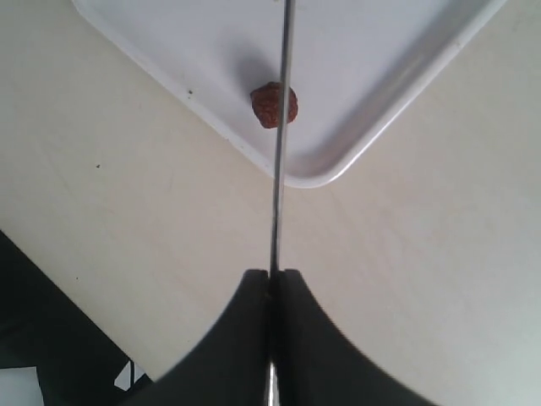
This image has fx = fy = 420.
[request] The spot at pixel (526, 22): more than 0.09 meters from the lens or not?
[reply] yes
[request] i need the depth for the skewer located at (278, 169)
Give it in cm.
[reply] It's 24.2 centimeters away.
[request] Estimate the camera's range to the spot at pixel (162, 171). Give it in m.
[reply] Close to 0.258 meters.
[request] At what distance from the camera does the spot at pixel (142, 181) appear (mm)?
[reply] It's roughly 262 millimeters from the lens.
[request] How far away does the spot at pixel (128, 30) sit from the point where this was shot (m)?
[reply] The spot at pixel (128, 30) sits about 0.238 meters away.
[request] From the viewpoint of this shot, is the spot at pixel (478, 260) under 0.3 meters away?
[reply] yes
